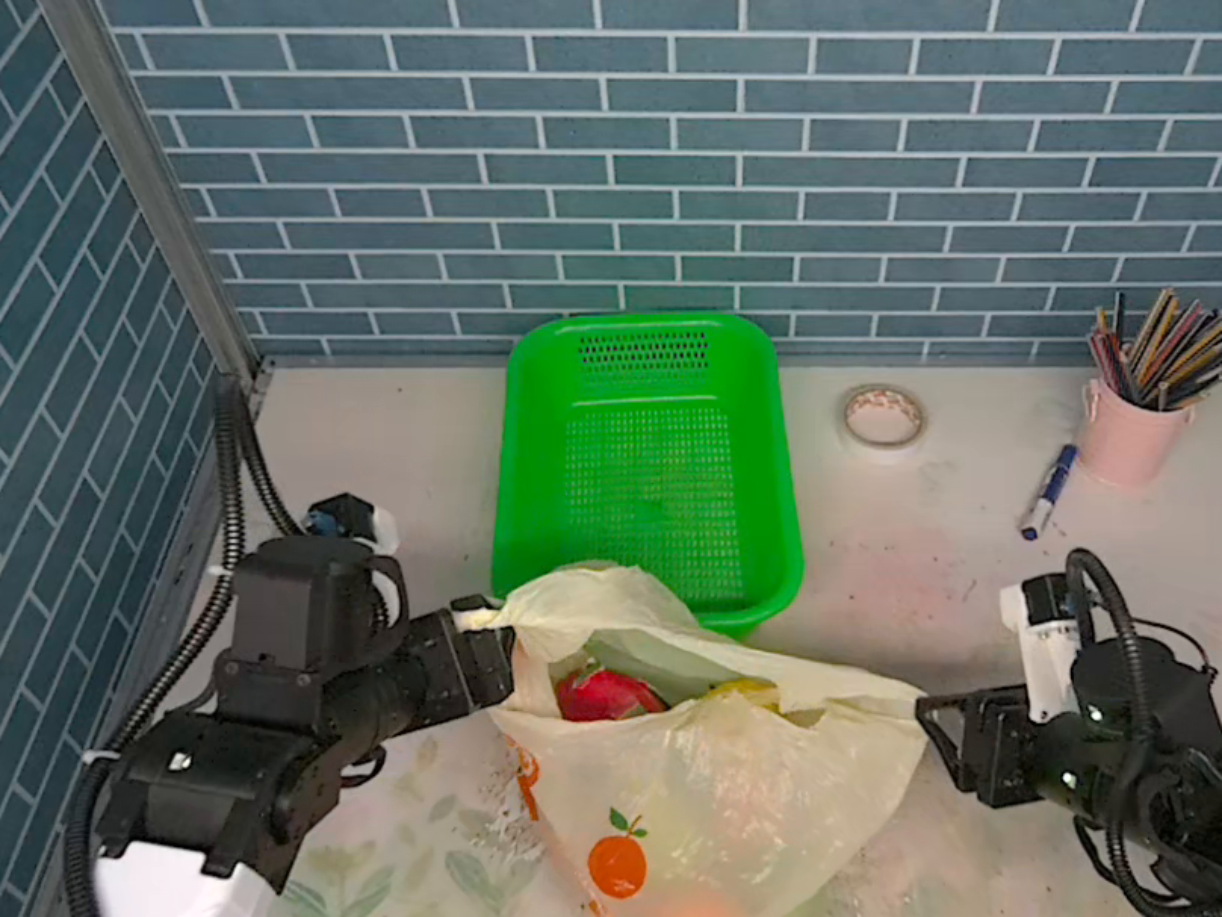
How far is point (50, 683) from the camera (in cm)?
92.8
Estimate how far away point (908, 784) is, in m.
0.775
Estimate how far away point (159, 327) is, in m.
1.112
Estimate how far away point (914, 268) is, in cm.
117.5
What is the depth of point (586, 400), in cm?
117.9
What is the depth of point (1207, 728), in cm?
59.2
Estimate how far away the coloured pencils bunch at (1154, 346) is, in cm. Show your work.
Edges: (1109, 391), (1199, 301)
Real size: about 11.9 cm
Apparent size = sqrt((1199 - 1109)^2 + (391 - 301)^2) = 127 px
Focal length: about 1110 px
Distance = focal length * real size / apparent size = 1110 * 11.9 / 127 = 104.0 cm
